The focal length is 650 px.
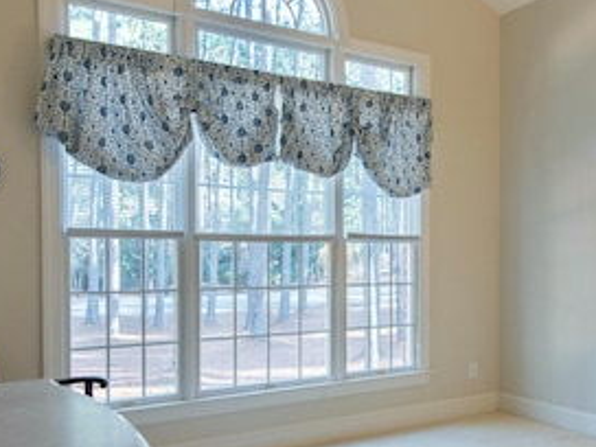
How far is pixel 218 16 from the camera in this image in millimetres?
4161

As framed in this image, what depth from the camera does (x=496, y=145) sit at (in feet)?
16.6

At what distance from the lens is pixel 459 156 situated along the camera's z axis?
16.2 feet

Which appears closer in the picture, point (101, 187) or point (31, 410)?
point (31, 410)

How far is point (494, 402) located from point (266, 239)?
7.51 feet

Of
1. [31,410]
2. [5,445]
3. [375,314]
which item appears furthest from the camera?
[375,314]

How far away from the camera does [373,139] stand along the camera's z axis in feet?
14.8

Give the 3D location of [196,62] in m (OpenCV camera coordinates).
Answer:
(-0.56, -0.94, 4.02)

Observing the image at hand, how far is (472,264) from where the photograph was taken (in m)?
4.98

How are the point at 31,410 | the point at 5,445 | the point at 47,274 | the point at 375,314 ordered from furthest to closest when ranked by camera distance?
the point at 375,314
the point at 47,274
the point at 31,410
the point at 5,445

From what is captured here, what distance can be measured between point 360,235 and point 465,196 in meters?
0.98

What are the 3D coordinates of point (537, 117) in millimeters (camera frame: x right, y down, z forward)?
(1812, -806, 4679)

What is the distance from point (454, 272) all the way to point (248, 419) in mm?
1860

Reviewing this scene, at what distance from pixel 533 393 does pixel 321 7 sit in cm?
318

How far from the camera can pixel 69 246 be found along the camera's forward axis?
12.6ft

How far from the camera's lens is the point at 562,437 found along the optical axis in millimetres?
4132

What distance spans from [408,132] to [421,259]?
94 cm

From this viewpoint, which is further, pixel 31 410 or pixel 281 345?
pixel 281 345

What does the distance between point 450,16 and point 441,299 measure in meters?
2.18

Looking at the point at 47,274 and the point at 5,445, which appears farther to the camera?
the point at 47,274

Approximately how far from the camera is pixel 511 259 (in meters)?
4.93

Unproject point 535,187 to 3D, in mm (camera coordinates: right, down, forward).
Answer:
(1803, -276, 4697)

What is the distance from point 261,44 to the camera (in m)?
4.36
